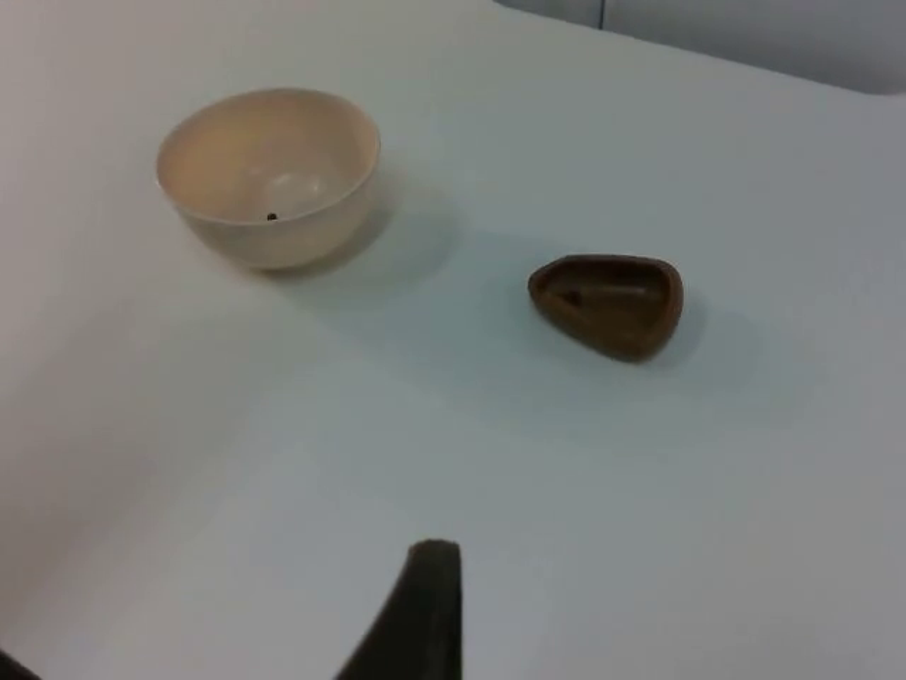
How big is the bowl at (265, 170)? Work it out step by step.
Actual span ~ 13.7 cm
Edges: (157, 179), (373, 179)
Apparent span = 373 - 157 = 216 px
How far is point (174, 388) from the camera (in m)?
0.526
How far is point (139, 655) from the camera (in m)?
0.417
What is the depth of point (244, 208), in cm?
62.3
